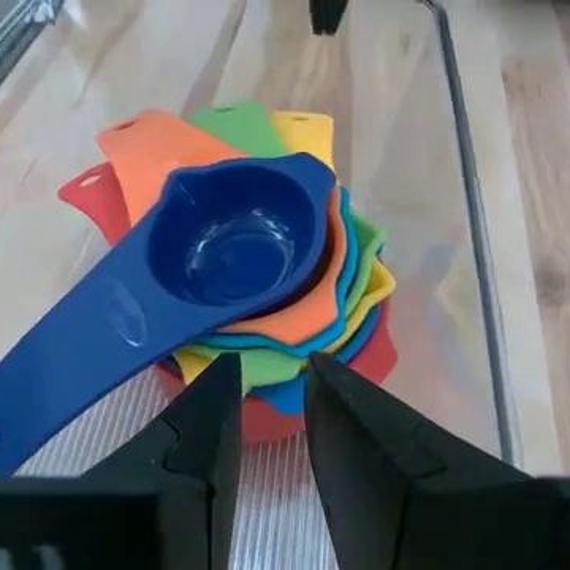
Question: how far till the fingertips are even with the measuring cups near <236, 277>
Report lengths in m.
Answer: Roughly 0.053 m ahead of the tips.

